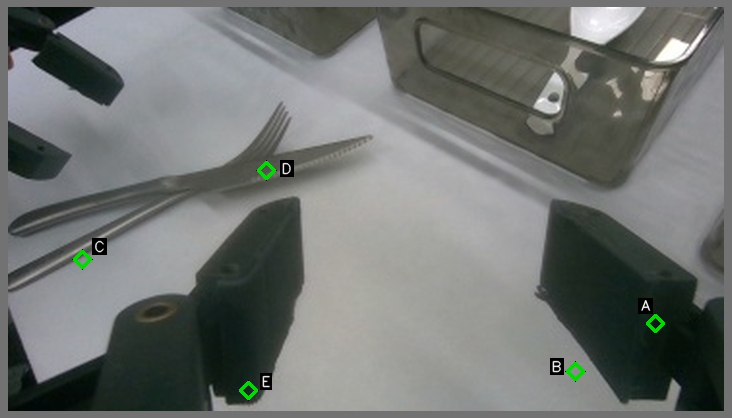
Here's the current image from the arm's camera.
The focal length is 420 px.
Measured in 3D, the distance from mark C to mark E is 22.6 cm.
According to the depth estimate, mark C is 24.9 cm from the camera.
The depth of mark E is 7.4 cm.
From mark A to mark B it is 11.1 cm.
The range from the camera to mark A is 6.7 cm.
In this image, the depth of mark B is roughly 16.3 cm.
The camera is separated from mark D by 24.1 cm.
